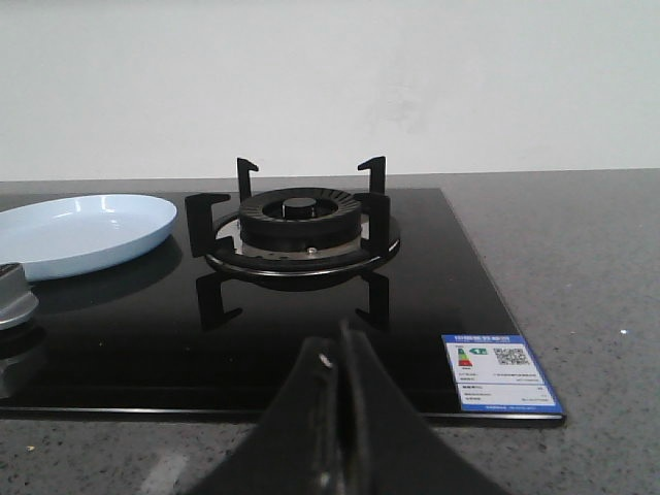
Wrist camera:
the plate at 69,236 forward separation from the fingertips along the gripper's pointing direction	34.9 cm.
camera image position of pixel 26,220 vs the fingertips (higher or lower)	Higher.
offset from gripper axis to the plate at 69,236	Left: 24.6 cm, down: 9.8 cm.
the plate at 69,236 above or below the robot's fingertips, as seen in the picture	Above.
